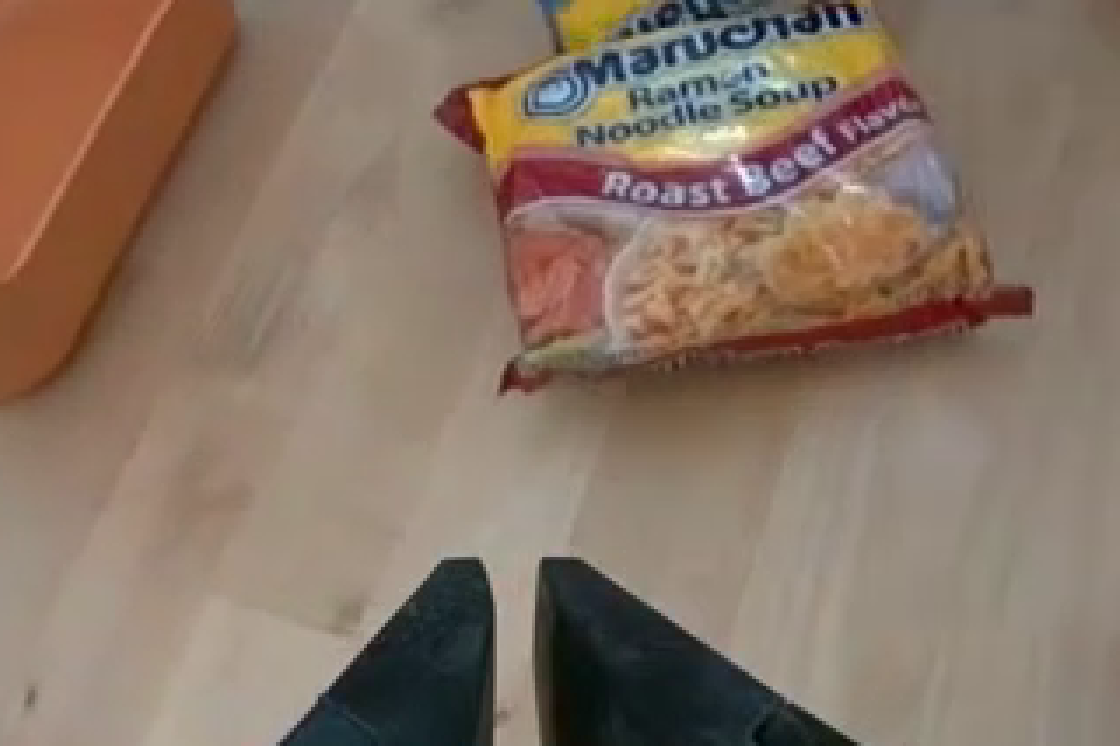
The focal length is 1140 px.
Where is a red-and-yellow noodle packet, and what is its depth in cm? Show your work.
Location: (726, 190)
Opposite edges: (507, 247), (934, 153)
Span in the image = sqrt((934 - 507)^2 + (247 - 153)^2) = 437 px
Physical span ≈ 11.0 cm
Distance from the camera = focal length * physical span / span in the image = 1140 * 11.0 / 437 = 28.7 cm
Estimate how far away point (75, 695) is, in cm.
32.3
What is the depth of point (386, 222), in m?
0.363
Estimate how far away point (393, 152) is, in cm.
37.5
